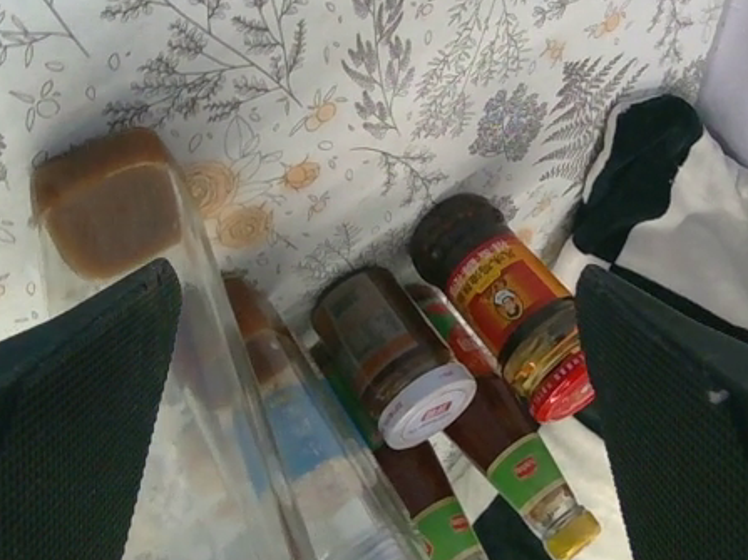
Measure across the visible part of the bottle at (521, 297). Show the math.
Real size ≈ 5.5 cm
Edge pixels: (477, 332), (552, 273)
Size in pixels = √((552 - 477)² + (332 - 273)²) = 95 px
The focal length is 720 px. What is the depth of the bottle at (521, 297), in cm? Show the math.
Depth = focal length · real size / size in pixels = 720 · 5.5 / 95 = 41.7 cm
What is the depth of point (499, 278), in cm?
41.5
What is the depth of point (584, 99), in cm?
46.9
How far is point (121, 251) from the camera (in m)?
0.252
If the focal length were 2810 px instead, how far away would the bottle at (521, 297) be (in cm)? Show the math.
Depth = focal length · real size / size in pixels = 2810 · 5.5 / 95 = 162.7 cm
